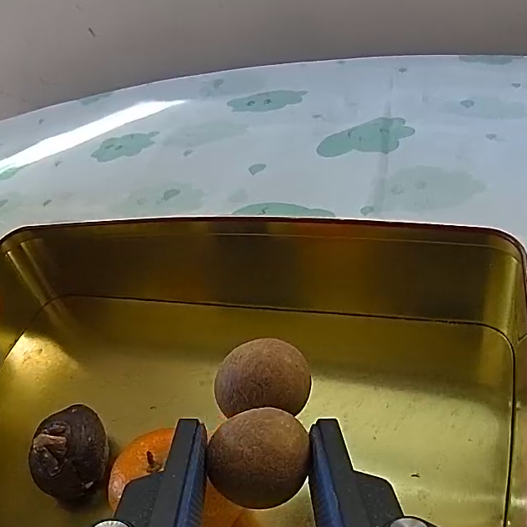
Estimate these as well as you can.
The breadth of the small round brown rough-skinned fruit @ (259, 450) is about 2.3 cm.
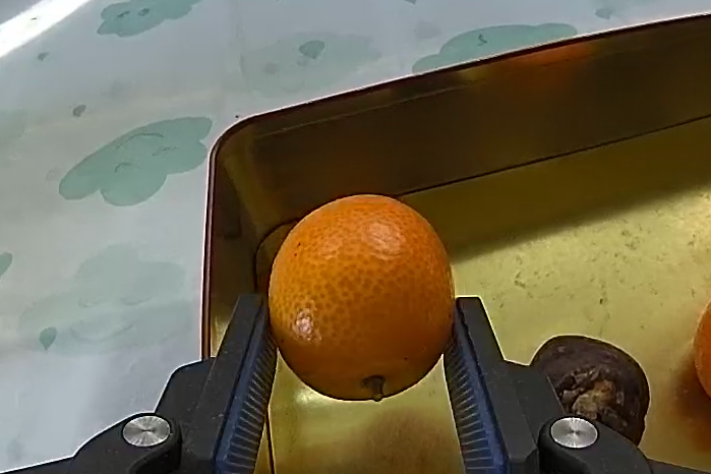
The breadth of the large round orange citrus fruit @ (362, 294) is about 3.4 cm.
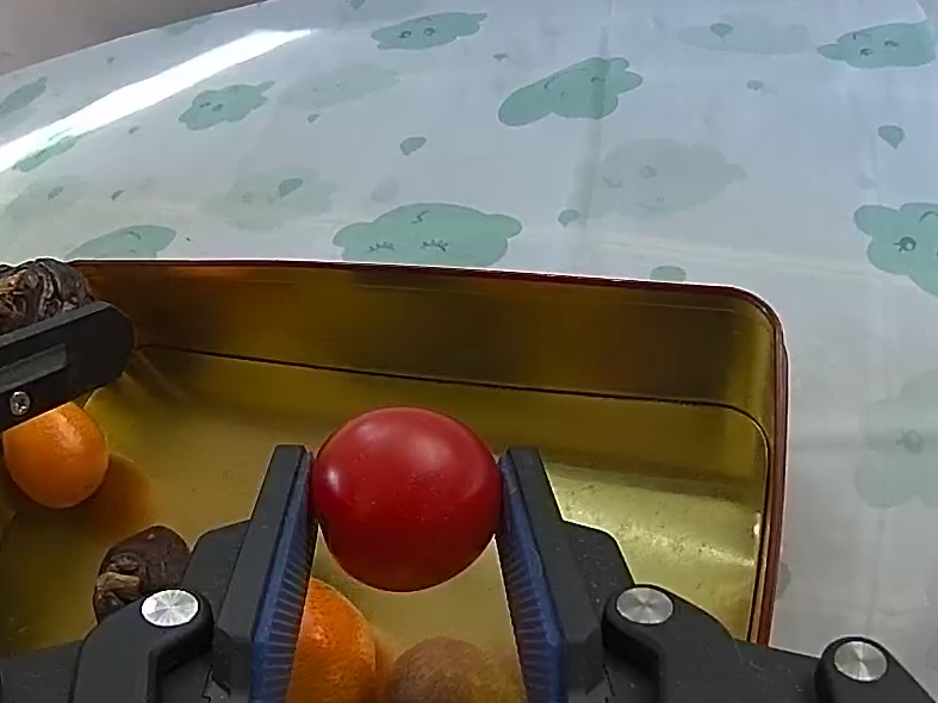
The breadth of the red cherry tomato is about 2.9 cm.
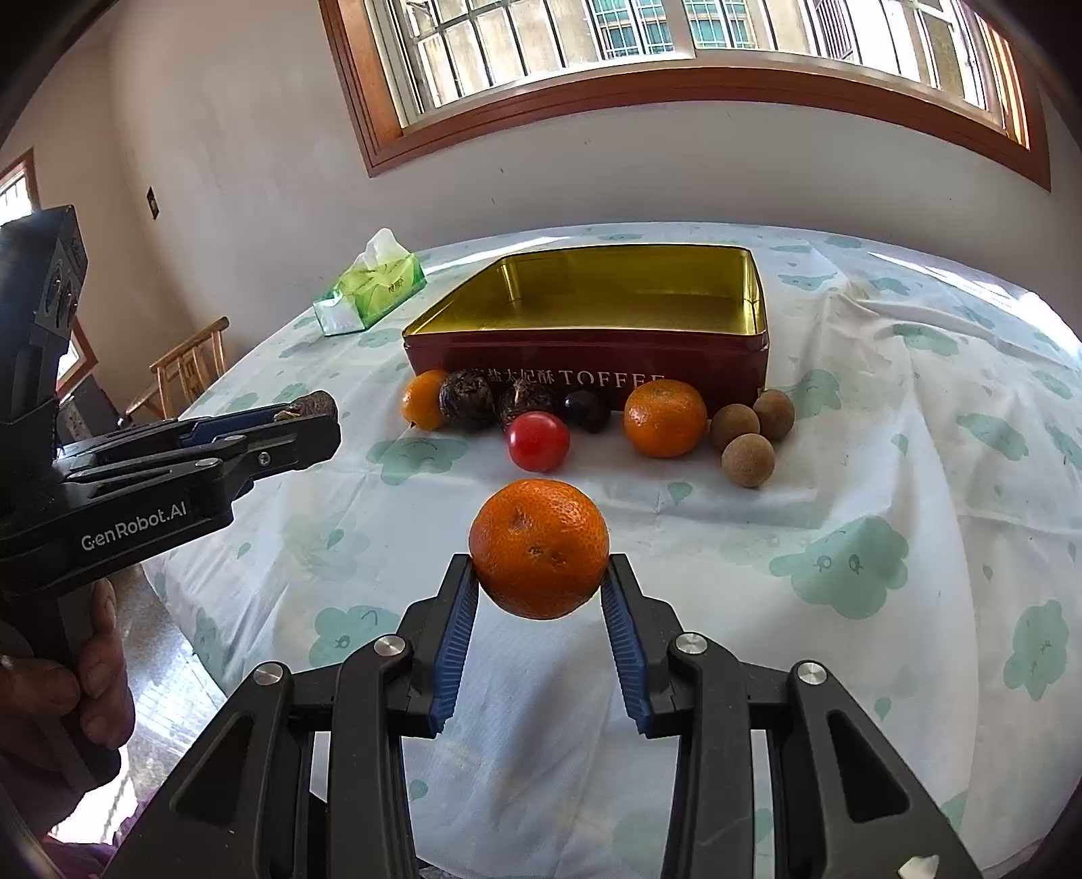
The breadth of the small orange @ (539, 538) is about 3.8 cm.
